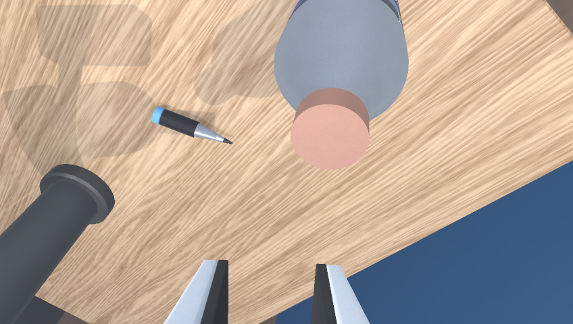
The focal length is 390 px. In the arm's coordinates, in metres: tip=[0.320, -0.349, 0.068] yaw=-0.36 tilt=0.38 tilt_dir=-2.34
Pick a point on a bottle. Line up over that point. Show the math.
Bottle: pixel (339, 72)
Where the gripper would land: (310, 120)
Gap right in the image ≈ 0.008 m
Gap up in the image ≈ 0.008 m
Image right, in the arm's axes = (cos(yaw), sin(yaw)) = (cos(-0.36), sin(-0.36)) = (0.936, -0.352)
Image up, in the arm's axes = (-sin(yaw), cos(yaw)) = (0.352, 0.936)
Move = gap right × image right + gap up × image up = 0.008 × (0.936, -0.352) + 0.008 × (0.352, 0.936) = (0.010, 0.005) m
Goal = tip + move = (0.320, -0.349) + (0.010, 0.005) = (0.330, -0.344) m
Distance to move = √(0.010² + 0.005²) = 0.011 m
Lined up before the move (within 0.02 m)? 0.011 < 0.02, so yes
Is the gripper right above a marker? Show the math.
Marker: pixel (184, 125)
Where the gripper would land: (310, 120)
Gap right in the image ≈ -0.140 m
Gap up in the image ≈ -0.145 m
Image right, in the arm's axes = (cos(yaw), sin(yaw)) = (cos(-0.36), sin(-0.36)) = (0.936, -0.352)
Image up, in the arm's axes = (-sin(yaw), cos(yaw)) = (0.352, 0.936)
Move = gap right × image right + gap up × image up = -0.140 × (0.936, -0.352) + (-0.145) × (0.352, 0.936) = (-0.182, -0.086) m
Goal = tip + move = (0.320, -0.349) + (-0.182, -0.086) = (0.138, -0.435) m
Distance to move = √((-0.182)² + (-0.086)²) = 0.201 m
Lined up (within 0.02 m)? 0.201 ≥ 0.02, so no
